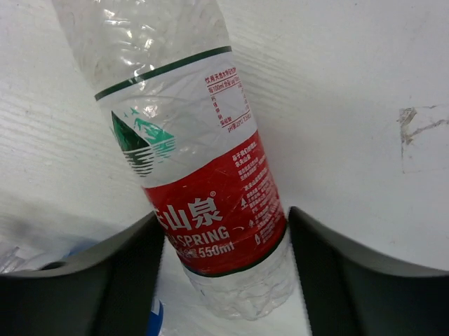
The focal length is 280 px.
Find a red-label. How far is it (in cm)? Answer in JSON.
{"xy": [220, 215], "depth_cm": 11.2}
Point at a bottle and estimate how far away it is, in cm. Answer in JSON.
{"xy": [155, 59], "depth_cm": 9.3}
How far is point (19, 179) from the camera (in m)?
0.163
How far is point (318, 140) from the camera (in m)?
0.170
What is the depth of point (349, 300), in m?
0.071
